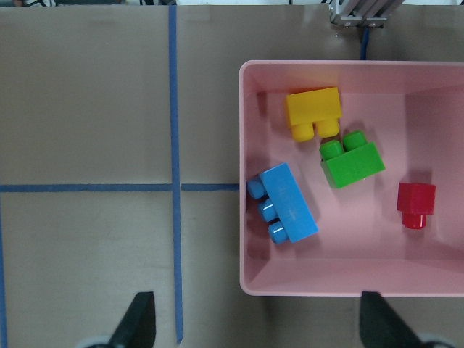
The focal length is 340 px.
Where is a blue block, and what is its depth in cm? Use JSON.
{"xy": [286, 204], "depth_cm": 41.0}
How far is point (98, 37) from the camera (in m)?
0.437
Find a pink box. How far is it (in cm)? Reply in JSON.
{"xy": [362, 232], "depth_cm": 44.5}
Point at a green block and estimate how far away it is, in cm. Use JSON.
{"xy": [353, 163], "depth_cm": 40.7}
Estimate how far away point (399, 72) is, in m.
0.356
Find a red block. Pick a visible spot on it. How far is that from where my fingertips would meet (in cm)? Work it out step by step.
Where the fingertips would meet: pixel (259, 295), depth ≈ 16.0 cm
Red block: pixel (415, 204), depth ≈ 41.0 cm
Forward = object depth − fingertip depth = 41.0 − 16.0 = 25.0 cm
Right of the fingertips ≈ 20.9 cm
Down from the fingertips ≈ -2.2 cm
Total distance = √(forward² + right² + down²) = √(25.0² + 20.9² + (-2.2)²) = 32.7 cm
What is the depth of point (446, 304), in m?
0.451
